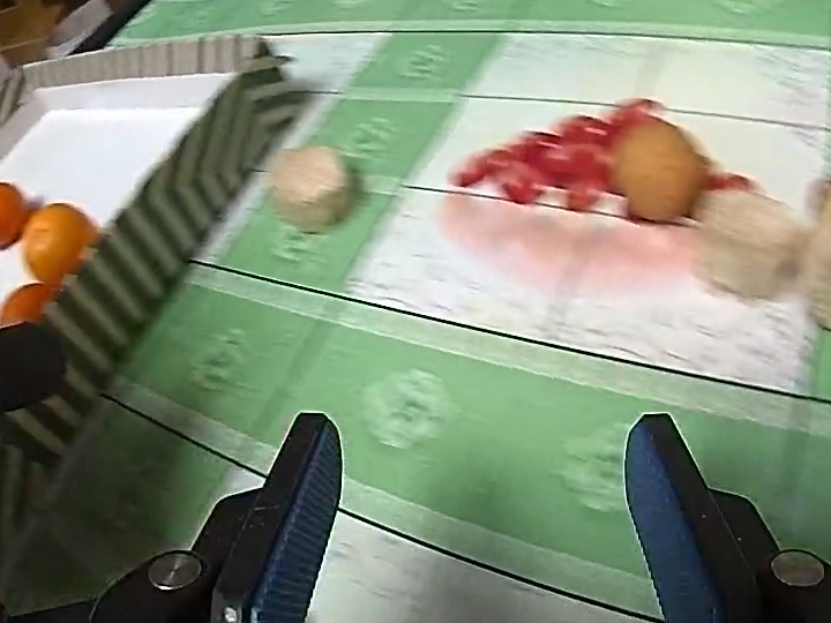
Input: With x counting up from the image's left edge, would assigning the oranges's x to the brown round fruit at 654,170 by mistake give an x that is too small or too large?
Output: Too small
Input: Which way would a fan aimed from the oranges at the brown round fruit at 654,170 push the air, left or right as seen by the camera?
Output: Right
